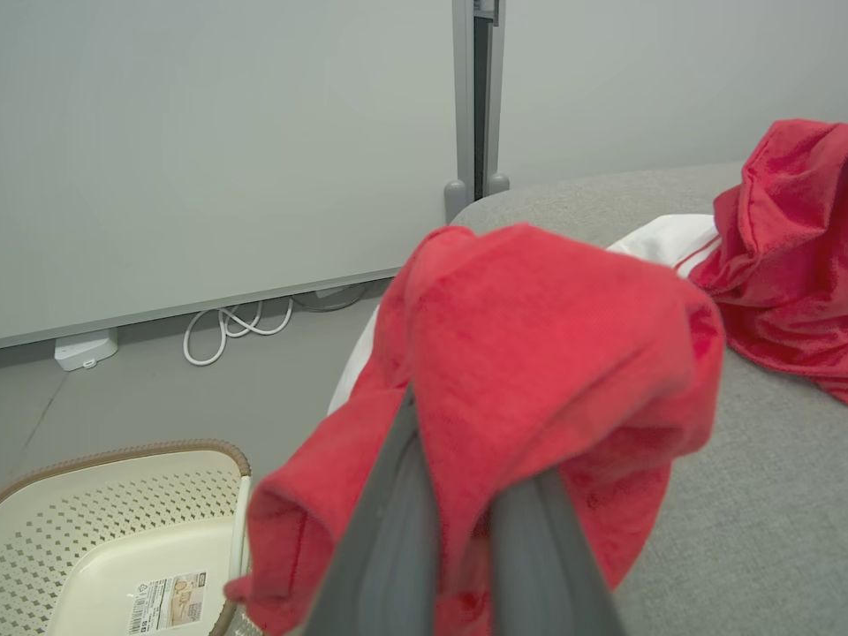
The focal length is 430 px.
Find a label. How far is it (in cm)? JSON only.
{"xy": [167, 597], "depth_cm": 48.2}
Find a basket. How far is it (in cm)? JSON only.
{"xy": [108, 544], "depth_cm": 51.4}
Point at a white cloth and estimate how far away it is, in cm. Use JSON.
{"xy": [666, 241], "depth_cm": 30.0}
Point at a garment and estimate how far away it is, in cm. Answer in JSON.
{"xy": [811, 275], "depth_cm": 22.4}
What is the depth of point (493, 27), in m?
0.61
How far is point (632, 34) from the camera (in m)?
0.65
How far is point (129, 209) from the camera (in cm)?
63.4
